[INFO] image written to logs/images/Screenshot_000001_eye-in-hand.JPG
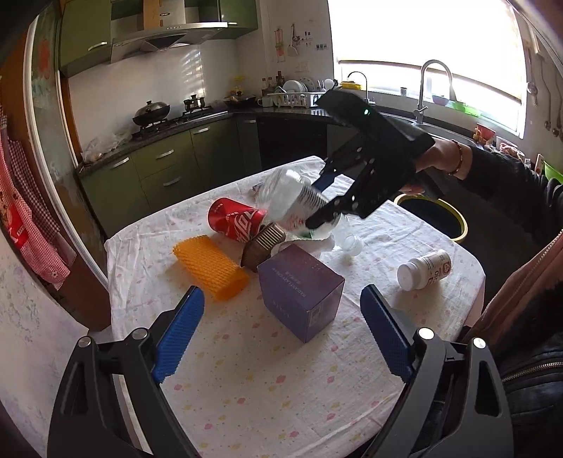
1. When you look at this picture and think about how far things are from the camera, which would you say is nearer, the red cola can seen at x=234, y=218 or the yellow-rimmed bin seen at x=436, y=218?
The red cola can.
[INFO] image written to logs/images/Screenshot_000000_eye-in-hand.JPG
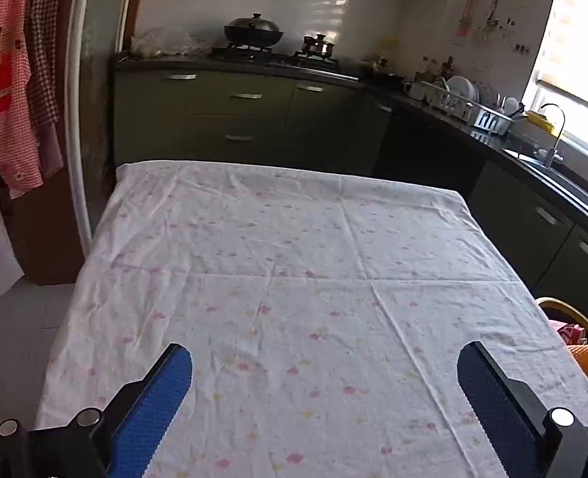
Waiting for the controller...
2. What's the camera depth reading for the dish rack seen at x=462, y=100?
Roughly 130.7 centimeters.
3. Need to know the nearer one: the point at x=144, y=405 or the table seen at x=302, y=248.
The point at x=144, y=405.
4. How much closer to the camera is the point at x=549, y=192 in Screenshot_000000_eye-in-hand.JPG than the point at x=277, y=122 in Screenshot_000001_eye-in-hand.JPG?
49.9 centimeters.
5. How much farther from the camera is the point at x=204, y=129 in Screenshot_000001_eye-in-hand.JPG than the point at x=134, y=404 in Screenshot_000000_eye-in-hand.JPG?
134.9 centimeters.
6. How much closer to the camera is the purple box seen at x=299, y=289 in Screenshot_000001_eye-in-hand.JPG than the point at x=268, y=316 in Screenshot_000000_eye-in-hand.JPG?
9.9 centimeters.
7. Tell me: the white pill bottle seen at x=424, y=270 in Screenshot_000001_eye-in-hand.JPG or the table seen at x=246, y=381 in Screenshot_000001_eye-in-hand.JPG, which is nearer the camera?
The table.
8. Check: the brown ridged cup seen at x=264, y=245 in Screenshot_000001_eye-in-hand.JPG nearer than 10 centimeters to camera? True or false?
False.
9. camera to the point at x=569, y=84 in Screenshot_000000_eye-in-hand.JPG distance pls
Roughly 103.7 centimeters.
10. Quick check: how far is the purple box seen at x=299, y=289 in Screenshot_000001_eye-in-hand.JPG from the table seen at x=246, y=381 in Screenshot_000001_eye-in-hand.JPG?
Roughly 12.2 centimeters.
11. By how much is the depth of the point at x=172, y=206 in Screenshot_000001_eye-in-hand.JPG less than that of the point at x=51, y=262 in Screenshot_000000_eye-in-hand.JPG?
53.7 centimeters.
